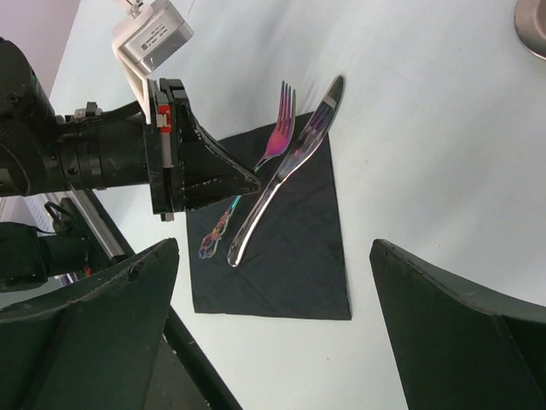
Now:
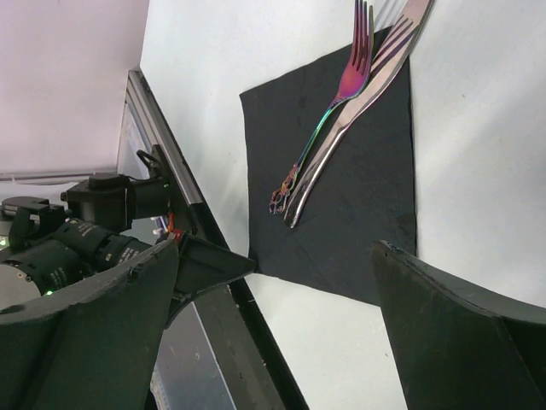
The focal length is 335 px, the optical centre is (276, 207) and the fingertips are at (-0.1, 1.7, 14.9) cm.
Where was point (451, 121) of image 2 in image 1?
[360, 177]
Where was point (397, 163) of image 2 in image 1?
[325, 206]
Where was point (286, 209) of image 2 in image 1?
[220, 252]
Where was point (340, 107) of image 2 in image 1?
[272, 164]
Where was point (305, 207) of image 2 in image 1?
[248, 246]
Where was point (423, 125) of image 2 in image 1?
[341, 180]
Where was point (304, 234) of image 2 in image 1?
[250, 270]
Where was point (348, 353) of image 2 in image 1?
[295, 367]
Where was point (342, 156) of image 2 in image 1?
[280, 203]
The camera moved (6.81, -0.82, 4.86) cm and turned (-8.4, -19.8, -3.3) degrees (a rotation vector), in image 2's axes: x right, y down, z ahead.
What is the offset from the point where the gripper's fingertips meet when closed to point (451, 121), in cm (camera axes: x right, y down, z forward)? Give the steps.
Match in image 1: (360, 177)
Lens distortion: small
Corrected for the turn = (360, 177) rotated by (8.4, 19.8, 3.3) degrees = (509, 126)
Disparity in x = 509 - 451 = 58 px
Pixels from centre = 509 - 276 = 233 px
Depth = (focal length * move right - pixels from centre * move ahead) / disparity = (335 * 6.81 - 233 * 4.86) / 58 = (2281.35 - 1132.38) / 58 = 1148.97 / 58 = 19.8 cm
Right of the camera ≈ 10.5 cm
Down from the camera ≈ -5.1 cm
From the fingertips = (right, down, depth) - fingertips = (10.5, -5.1, 19.8) - (-0.1, 1.7, 14.9) = (10.6, -6.8, 4.9) cm
Between the fingers? no
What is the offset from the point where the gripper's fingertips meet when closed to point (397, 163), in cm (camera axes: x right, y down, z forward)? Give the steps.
Match in image 1: (325, 206)
Lens distortion: small
Corrected for the turn = (325, 206) rotated by (8.4, 19.8, 3.3) degrees = (458, 160)
Disparity in x = 458 - 397 = 61 px
Pixels from centre = 458 - 276 = 182 px
Depth = (focal length * move right - pixels from centre * move ahead) / disparity = (335 * 6.81 - 182 * 4.86) / 61 = (2281.35 - 884.52) / 61 = 1396.83 / 61 = 22.9 cm
Right of the camera = (x - centre x) * depth / focal length = (397 - 276) * 22.9 / 335 = 8.3 cm
Down from the camera = (y - centre y) * depth / focal length = (163 - 207) * 22.9 / 335 = -3.0 cm
From the fingertips = (right, down, depth) - fingertips = (8.3, -3.0, 22.9) - (-0.1, 1.7, 14.9) = (8.4, -4.7, 8.0) cm
Between the fingers? no
